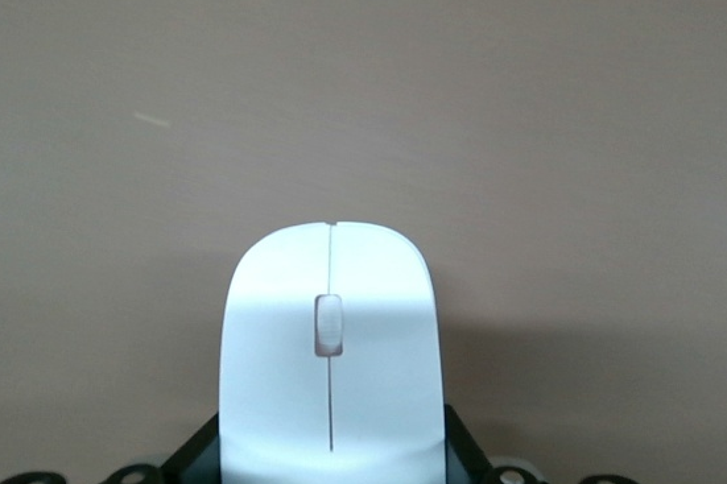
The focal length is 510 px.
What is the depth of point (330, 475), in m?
0.13
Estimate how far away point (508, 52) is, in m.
0.21
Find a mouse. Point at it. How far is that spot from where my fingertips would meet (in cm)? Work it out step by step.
Where the fingertips would meet: at (338, 424), depth ~ 16.4 cm
Mouse: at (333, 433), depth ~ 12.9 cm
Ahead = object depth - fingertip depth = 12.9 - 16.4 = -3.5 cm
Right of the fingertips ~ 0.1 cm
Down from the fingertips ~ -1.1 cm
Total distance = sqrt(ahead**2 + right**2 + down**2) = sqrt((-3.5)**2 + 0.1**2 + (-1.1)**2) = 3.7 cm
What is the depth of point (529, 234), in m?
0.21
